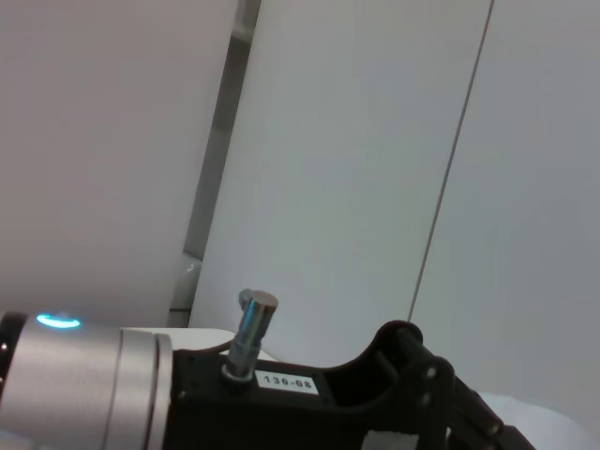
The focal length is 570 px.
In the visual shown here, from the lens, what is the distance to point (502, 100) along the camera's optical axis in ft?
1.732

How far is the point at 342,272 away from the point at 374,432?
52.8 centimetres

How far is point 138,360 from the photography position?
0.459 ft

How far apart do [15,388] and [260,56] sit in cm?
73.3

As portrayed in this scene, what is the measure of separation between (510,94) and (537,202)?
104mm

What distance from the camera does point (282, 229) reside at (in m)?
0.754

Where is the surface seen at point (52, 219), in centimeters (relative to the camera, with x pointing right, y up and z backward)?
(-32.0, 0.9, -71.8)

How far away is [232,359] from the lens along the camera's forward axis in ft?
0.478

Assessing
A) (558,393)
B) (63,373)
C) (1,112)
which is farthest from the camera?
(1,112)

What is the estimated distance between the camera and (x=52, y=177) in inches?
27.66

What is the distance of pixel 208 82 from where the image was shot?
784 millimetres

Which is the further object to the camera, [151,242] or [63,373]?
[151,242]

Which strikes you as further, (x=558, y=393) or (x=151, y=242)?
(x=151, y=242)

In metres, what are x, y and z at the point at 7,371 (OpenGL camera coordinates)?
(-0.068, -0.033, -0.130)

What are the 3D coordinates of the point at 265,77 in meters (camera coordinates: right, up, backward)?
(-0.057, 0.208, -0.792)

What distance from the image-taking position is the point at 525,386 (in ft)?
1.644

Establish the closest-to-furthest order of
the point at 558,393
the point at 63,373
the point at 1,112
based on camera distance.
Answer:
1. the point at 63,373
2. the point at 558,393
3. the point at 1,112

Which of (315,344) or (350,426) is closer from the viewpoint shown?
(350,426)

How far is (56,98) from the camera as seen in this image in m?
0.678

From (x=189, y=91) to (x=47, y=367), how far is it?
68.3cm

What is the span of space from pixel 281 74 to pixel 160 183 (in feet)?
0.733

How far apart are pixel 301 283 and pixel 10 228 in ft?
1.187

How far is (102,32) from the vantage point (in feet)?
2.246
